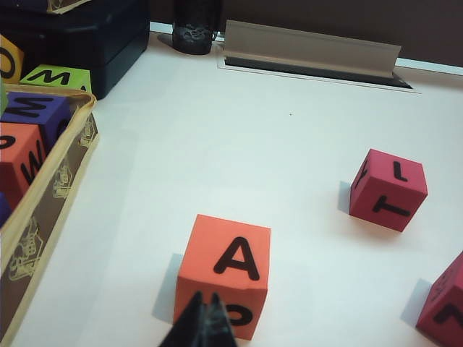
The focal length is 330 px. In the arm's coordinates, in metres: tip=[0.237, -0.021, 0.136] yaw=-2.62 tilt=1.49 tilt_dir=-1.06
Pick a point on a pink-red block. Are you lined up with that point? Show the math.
Pink-red block: at (441, 317)
Going straight down, the gripper lands: below the picture
Gap right in the picture ≈ 0.156 m
Gap up in the picture ≈ 0.073 m
Picture right, in the arm's axes = (cos(yaw), sin(yaw)) = (cos(-2.62), sin(-2.62)) = (-0.867, -0.498)
Picture up, in the arm's axes = (-sin(yaw), cos(yaw)) = (0.498, -0.867)
Move = gap right × picture right + gap up × picture up = 0.156 × (-0.867, -0.498) + 0.073 × (0.498, -0.867) = (-0.099, -0.141) m
Goal = tip + move = (0.237, -0.021) + (-0.099, -0.141) = (0.138, -0.162) m
Length of the move = √((-0.099)² + (-0.141)²) = 0.172 m
Lined up (within 0.02 m)? 0.172 ≥ 0.02, so no
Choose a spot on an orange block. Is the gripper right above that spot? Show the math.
Orange block: at (22, 144)
Going straight down, the gripper lands: below the picture
Gap right in the picture ≈ -0.145 m
Gap up in the picture ≈ 0.153 m
Picture right, in the arm's axes = (cos(yaw), sin(yaw)) = (cos(-2.62), sin(-2.62)) = (-0.867, -0.498)
Picture up, in the arm's axes = (-sin(yaw), cos(yaw)) = (0.498, -0.867)
Move = gap right × picture right + gap up × picture up = -0.145 × (-0.867, -0.498) + 0.153 × (0.498, -0.867) = (0.202, -0.060) m
Goal = tip + move = (0.237, -0.021) + (0.202, -0.060) = (0.439, -0.081) m
Length of the move = √(0.202² + (-0.060)²) = 0.211 m
Lined up (within 0.02 m)? 0.211 ≥ 0.02, so no
